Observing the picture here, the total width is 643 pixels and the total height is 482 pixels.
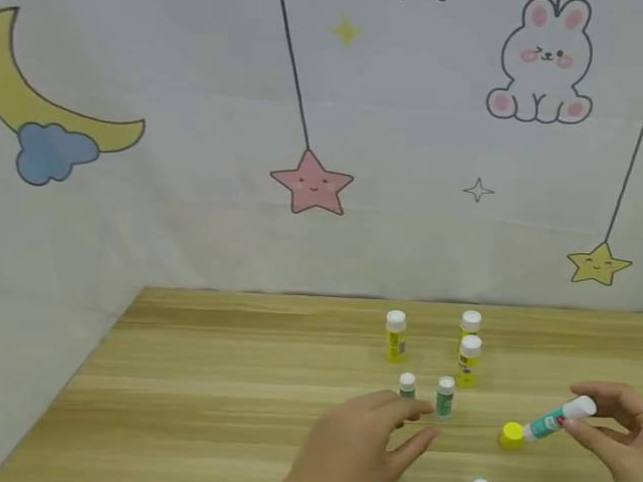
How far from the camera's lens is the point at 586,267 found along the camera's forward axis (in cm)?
63.9

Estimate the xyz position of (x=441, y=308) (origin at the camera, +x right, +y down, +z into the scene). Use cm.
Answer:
(18.3, 11.4, 73.6)

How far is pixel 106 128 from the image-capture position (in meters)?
0.675

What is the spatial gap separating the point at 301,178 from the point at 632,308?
527mm

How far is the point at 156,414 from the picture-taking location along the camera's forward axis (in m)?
0.608

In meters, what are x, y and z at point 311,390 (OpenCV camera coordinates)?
(-0.012, 0.203, 0.608)

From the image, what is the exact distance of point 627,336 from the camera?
618 millimetres

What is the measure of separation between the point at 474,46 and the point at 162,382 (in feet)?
1.834

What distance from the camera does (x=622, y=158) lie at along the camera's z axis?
0.532m

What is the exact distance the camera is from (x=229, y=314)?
74.4 centimetres

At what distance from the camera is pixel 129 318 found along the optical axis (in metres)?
0.768

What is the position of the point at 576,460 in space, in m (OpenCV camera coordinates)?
(0.285, 0.278, 0.491)

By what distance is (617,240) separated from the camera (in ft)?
1.950

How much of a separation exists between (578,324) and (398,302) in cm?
27.4

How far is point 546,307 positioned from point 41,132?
2.255 ft

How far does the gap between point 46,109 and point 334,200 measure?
1.074 ft

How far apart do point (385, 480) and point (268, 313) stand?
0.399 m

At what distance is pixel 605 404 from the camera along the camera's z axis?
38.6 centimetres
